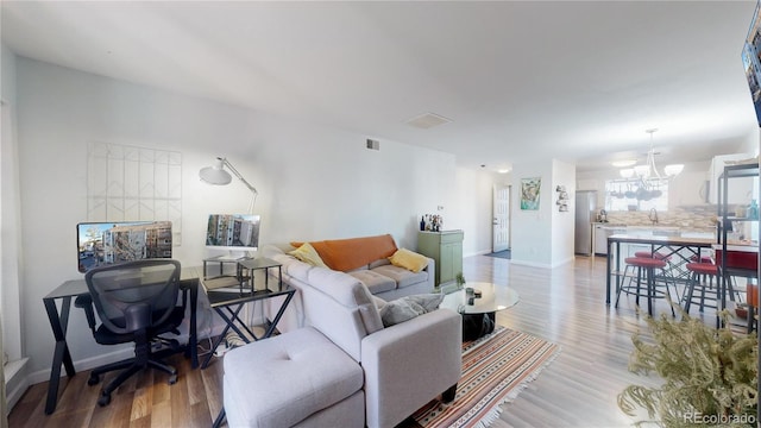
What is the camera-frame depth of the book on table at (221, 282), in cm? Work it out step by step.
Edge pixels: (202, 283), (240, 283)
Actual size across the line of sight ≈ 30.4 cm
Size in pixels = 240 − 202 = 38 px
Focal length ≈ 280 px
Depth = focal length × actual size / size in pixels = 280 × 30.4 / 38 = 224.0 cm
